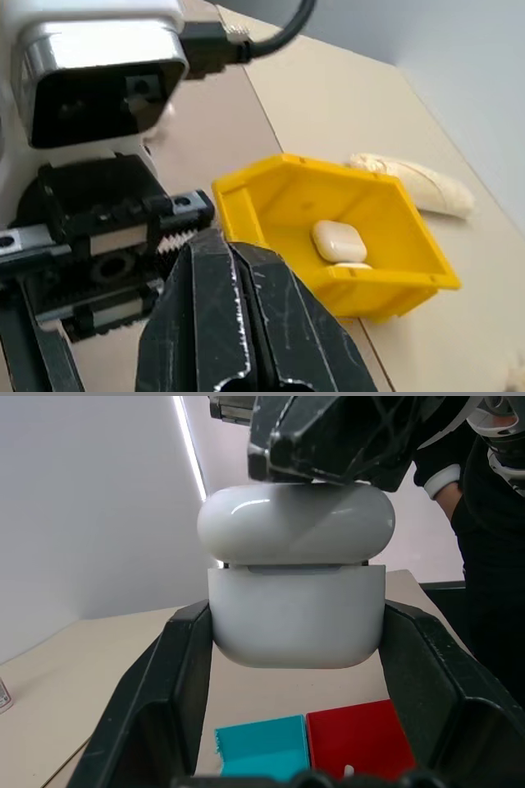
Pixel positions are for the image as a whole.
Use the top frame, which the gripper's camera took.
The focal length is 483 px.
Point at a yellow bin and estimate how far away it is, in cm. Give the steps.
Pixel: (268, 202)
Endpoints: (251, 165), (432, 295)
Span in the image = √((432 - 251)² + (295 - 165)²) = 223 px
True span ≈ 17.2 cm
Depth = focal length × true span / span in the image = 483 × 17.2 / 223 = 37.3 cm
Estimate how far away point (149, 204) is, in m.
0.143
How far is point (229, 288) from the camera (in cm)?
7.0
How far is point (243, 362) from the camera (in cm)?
6.0
